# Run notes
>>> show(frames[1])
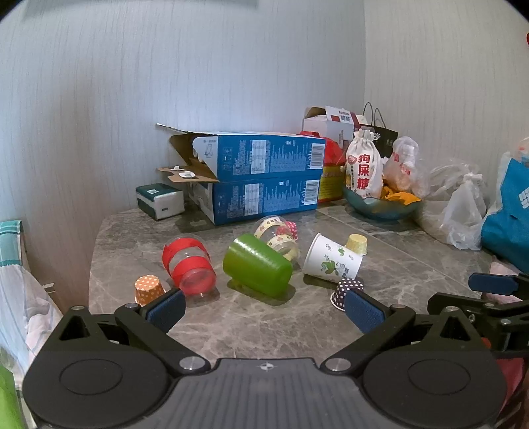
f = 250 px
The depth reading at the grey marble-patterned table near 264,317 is 30.6 cm.
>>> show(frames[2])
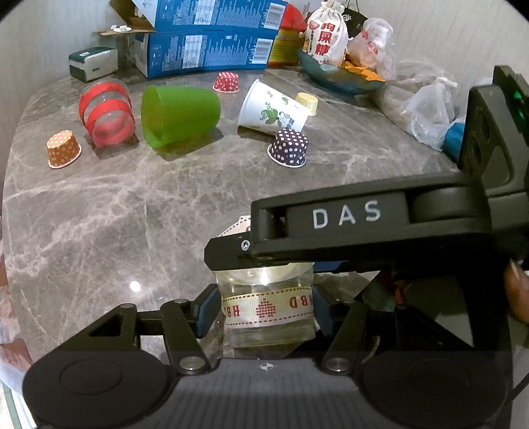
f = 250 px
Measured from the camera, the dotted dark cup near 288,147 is 26.6 cm away.
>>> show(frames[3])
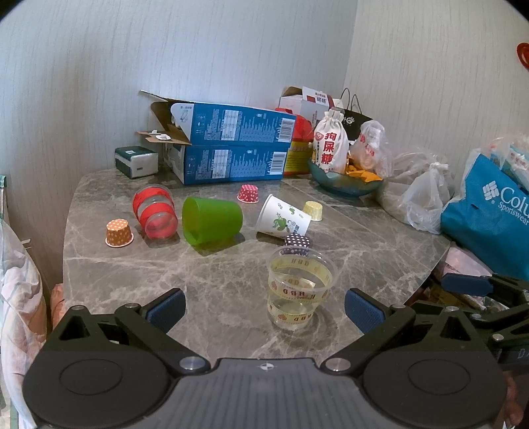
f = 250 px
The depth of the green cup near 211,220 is 34.7 cm.
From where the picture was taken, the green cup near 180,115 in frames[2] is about 22.6 cm away.
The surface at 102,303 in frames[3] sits 23.5 cm from the camera.
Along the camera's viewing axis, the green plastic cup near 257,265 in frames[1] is 32.4 cm out.
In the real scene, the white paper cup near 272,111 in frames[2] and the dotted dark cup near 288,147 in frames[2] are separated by 5.4 cm, point to point.
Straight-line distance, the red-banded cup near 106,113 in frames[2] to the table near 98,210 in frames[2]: 10.9 cm.
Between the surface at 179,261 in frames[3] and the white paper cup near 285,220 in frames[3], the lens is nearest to the surface at 179,261 in frames[3].
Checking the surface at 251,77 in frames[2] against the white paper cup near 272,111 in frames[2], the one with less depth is the white paper cup near 272,111 in frames[2].
